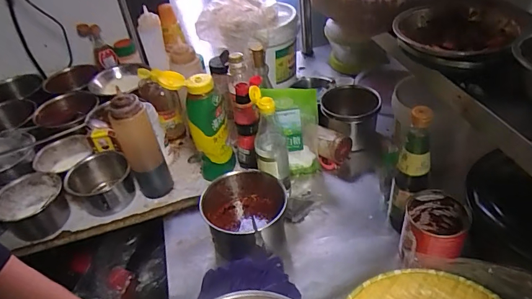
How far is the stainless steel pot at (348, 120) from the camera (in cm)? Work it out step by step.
Opposite edges: (352, 84), (352, 151)
Physical span ≈ 16.1 cm
Apparent span = 151 − 84 = 67 px
Focal length ≈ 400 px
Distance from the camera = focal length × physical span / apparent span = 400 × 16.1 / 67 = 96.1 cm
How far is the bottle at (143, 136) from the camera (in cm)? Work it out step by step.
Opposite edges: (116, 86), (164, 196)
Physical span ≈ 24.0 cm
Apparent span = √((164 − 116)² + (196 − 86)²) = 120 px
Distance from the camera = focal length × physical span / apparent span = 400 × 24.0 / 120 = 80.0 cm
